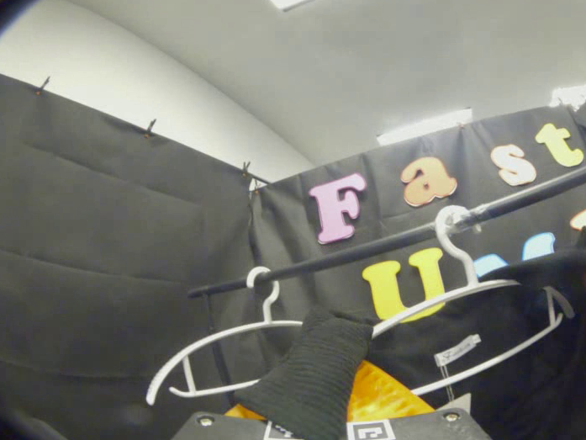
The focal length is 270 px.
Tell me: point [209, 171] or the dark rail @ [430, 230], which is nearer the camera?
the dark rail @ [430, 230]

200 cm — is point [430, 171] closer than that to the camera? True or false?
true

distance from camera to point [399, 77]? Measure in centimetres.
199.3 cm

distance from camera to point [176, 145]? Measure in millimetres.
1192 mm

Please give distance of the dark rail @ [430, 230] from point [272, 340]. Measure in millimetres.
953 mm

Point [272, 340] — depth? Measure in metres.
1.006 m

